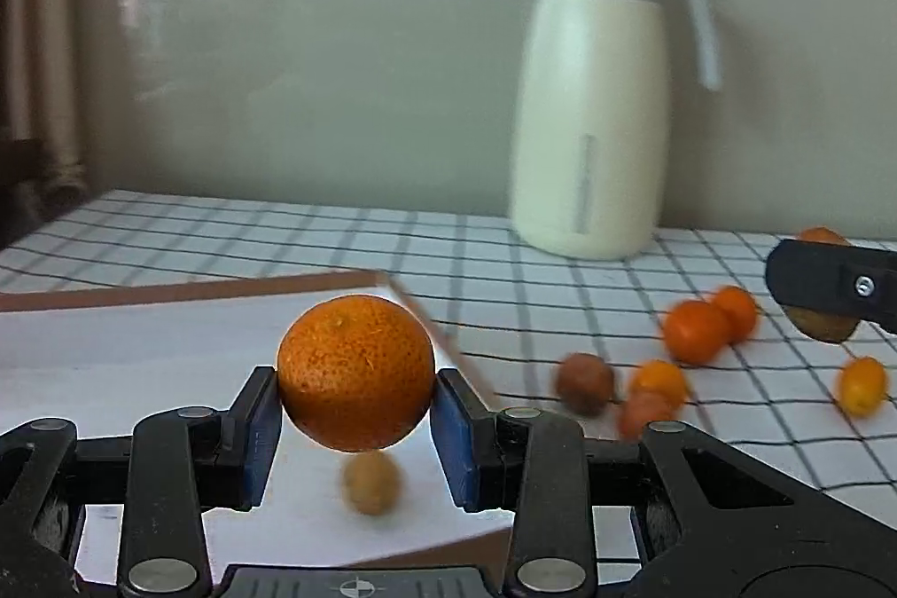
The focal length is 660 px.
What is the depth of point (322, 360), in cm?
13.6
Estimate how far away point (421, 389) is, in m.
0.138
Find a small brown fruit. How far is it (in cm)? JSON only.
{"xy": [372, 483], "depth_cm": 23.7}
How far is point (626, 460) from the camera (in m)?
0.090
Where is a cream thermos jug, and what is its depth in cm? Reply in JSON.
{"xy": [594, 109], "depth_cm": 48.6}
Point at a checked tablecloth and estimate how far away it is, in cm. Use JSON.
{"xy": [831, 460], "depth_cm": 25.5}
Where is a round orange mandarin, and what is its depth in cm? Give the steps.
Position in the image: (356, 366)
Edge pixels: (347, 296), (366, 452)
Apparent size = √((366 - 347)² + (452 - 296)²) = 157 px
True size ≈ 3.5 cm
Depth = focal length × true size / apparent size = 660 × 3.5 / 157 = 14.7 cm
